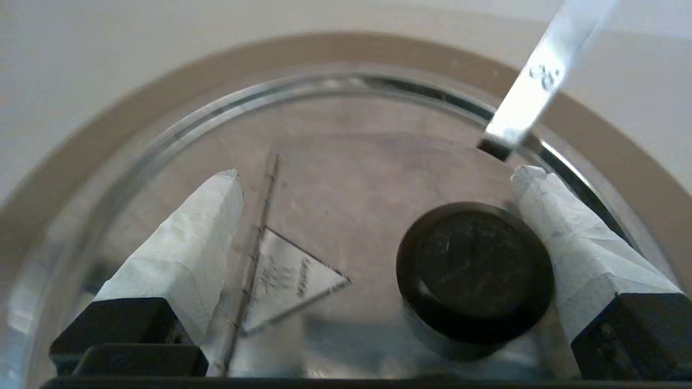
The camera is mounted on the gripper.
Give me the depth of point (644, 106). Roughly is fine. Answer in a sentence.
It's roughly 21 cm from the lens.

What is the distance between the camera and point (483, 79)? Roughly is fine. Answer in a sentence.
It's about 21 cm away.

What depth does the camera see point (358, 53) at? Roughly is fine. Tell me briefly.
22 cm or so.

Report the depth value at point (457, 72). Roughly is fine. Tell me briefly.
21 cm.

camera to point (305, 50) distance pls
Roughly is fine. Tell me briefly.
Roughly 21 cm from the viewpoint.

